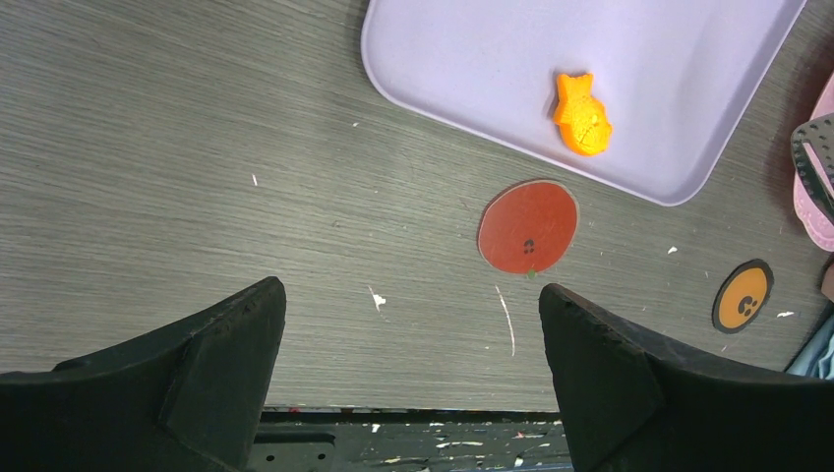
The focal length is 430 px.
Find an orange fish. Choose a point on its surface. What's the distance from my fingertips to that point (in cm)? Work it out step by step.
Where the fingertips would meet: at (409, 289), depth ≈ 14.9 cm
Orange fish: at (580, 118), depth ≈ 28.8 cm
Ahead = object depth − fingertip depth = 28.8 − 14.9 = 13.9 cm
Right of the fingertips ≈ 11.4 cm
Down from the fingertips ≈ -10.0 cm
Distance = √(ahead² + right² + down²) = √(13.9² + 11.4² + (-10.0)²) = 20.6 cm
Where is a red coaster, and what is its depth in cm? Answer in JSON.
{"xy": [531, 215], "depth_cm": 32.8}
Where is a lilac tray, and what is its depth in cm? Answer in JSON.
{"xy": [464, 58], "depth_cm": 26.5}
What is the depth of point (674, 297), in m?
0.419
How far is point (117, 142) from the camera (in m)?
0.226
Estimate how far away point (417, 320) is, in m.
0.332
